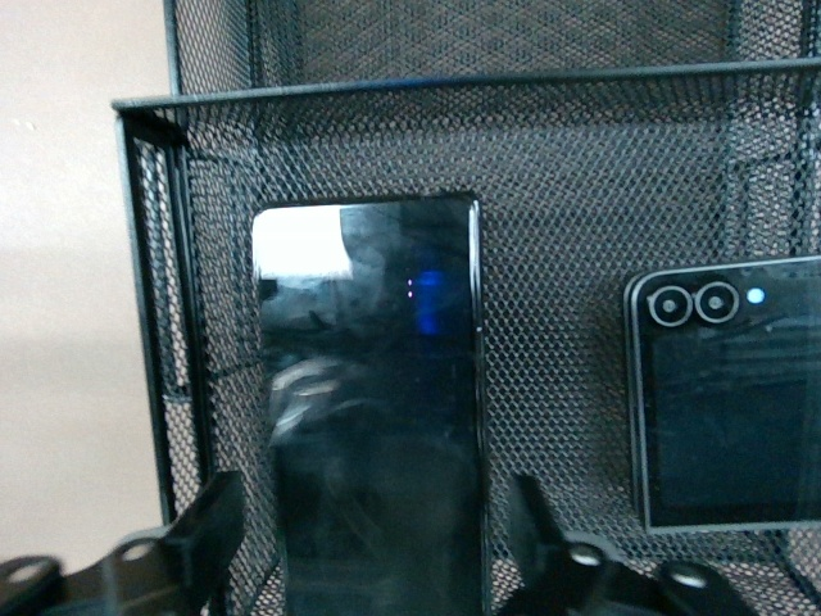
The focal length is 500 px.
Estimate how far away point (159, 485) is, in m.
0.15
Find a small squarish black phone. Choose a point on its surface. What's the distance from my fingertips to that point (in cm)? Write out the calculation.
Where the fingertips would meet: at (381, 490), depth ≈ 16.4 cm
Small squarish black phone: at (731, 398), depth ≈ 14.7 cm
Forward = object depth - fingertip depth = 14.7 - 16.4 = -1.7 cm
Right of the fingertips ≈ 10.6 cm
Down from the fingertips ≈ -3.3 cm
Straight-line distance = sqrt(forward^2 + right^2 + down^2) = sqrt((-1.7)^2 + 10.6^2 + (-3.3)^2) = 11.2 cm
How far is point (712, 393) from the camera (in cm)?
14.8
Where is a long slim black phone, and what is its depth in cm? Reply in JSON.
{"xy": [372, 385], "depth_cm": 15.5}
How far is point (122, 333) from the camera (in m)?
0.31
